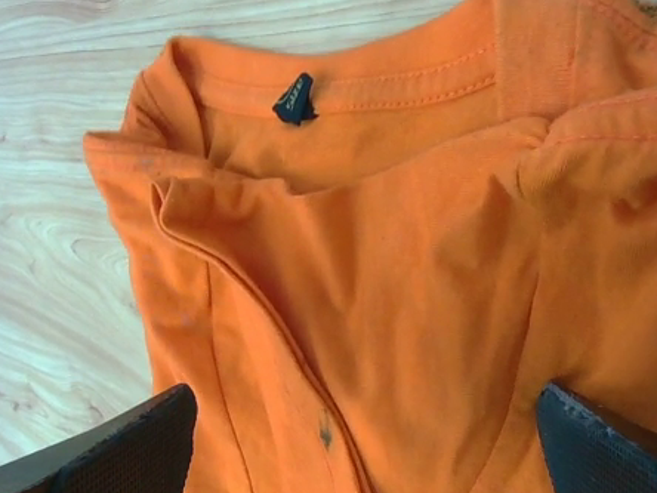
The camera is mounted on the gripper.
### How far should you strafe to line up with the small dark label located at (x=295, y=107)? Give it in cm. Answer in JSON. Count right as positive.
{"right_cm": -2.4}

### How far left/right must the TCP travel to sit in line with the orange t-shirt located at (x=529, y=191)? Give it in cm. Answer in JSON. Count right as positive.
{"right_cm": 3.8}

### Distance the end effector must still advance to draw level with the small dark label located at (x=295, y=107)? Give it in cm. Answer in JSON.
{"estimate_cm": 9.5}

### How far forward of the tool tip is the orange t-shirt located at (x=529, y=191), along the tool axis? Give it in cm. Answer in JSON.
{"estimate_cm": 3.1}

